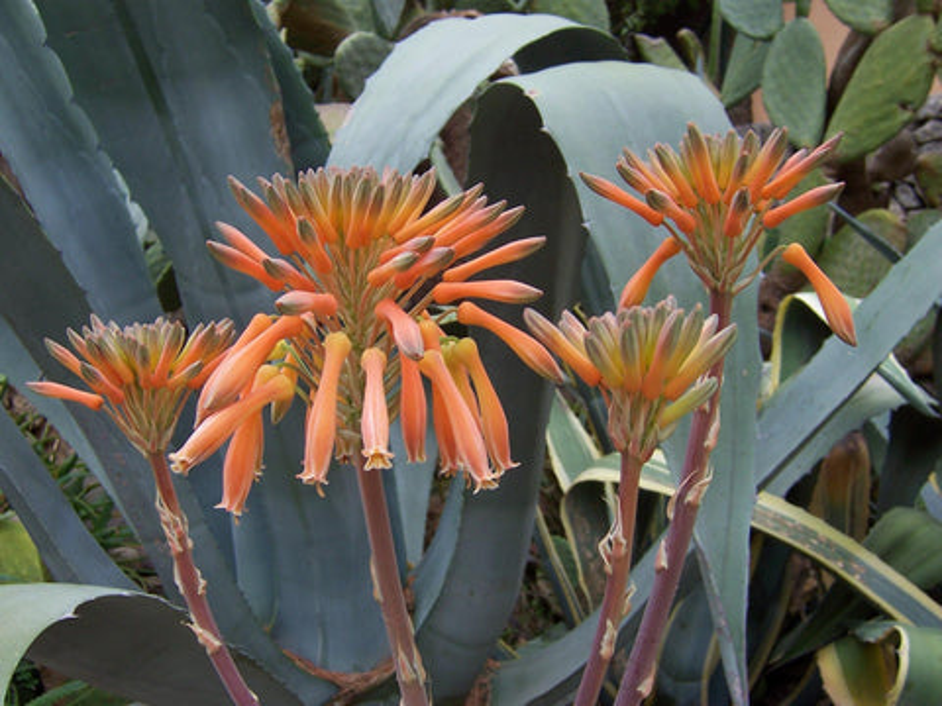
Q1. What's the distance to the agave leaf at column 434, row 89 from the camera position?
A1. roughly 621 mm

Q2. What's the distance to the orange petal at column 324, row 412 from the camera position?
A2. roughly 369 mm

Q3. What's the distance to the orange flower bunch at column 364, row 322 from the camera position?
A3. roughly 399 mm

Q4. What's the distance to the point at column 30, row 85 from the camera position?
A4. roughly 712 mm

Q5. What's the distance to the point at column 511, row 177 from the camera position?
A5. roughly 636 mm

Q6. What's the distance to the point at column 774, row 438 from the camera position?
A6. roughly 735 mm

